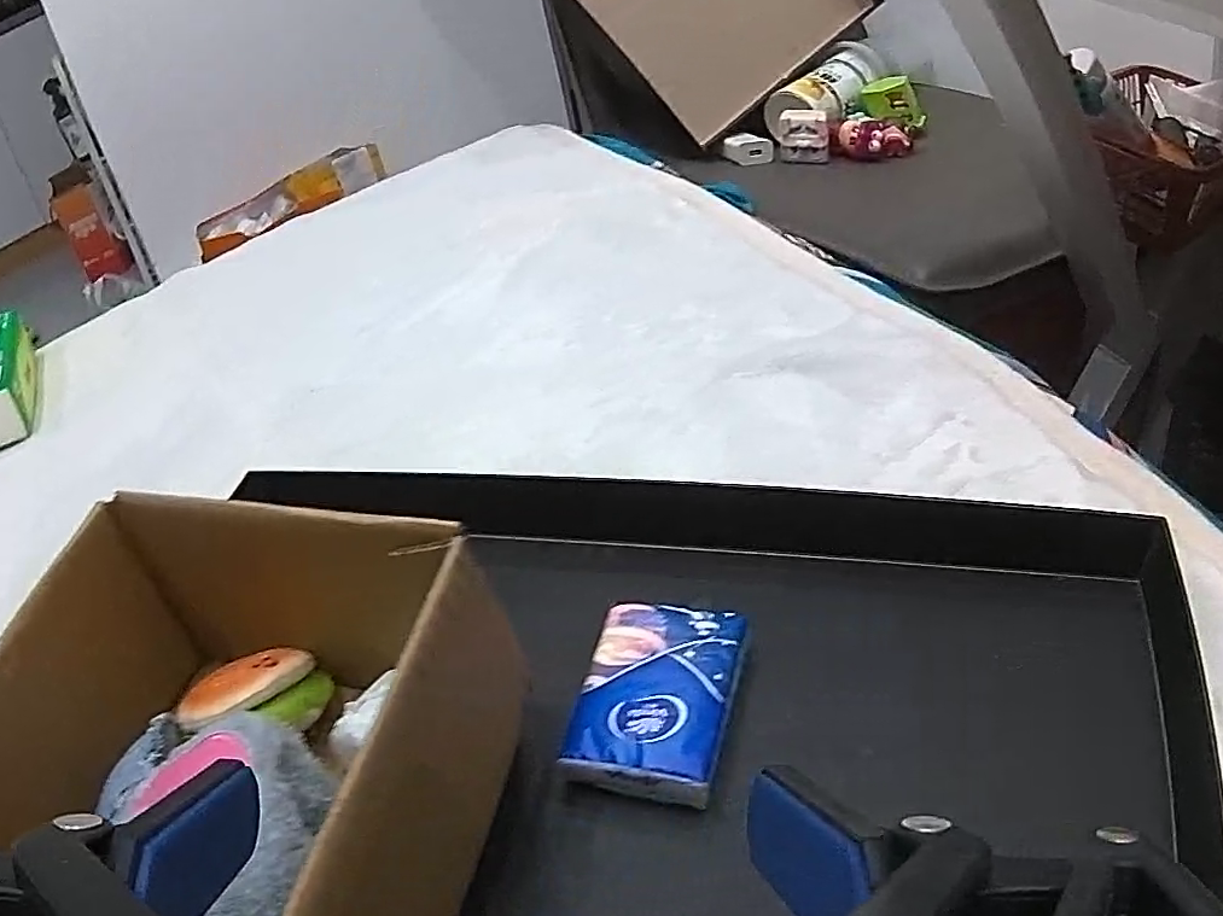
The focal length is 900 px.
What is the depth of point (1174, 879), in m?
0.076
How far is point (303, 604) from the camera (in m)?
0.291
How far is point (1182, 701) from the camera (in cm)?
22.3
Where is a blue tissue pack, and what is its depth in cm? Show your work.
Position in the image: (654, 704)
Edges: (584, 677), (732, 718)
Apparent size = √((732 - 584)² + (718 - 677)²) = 154 px
True size ≈ 4.9 cm
Distance from the camera = focal length · true size / apparent size = 900 · 4.9 / 154 = 28.6 cm
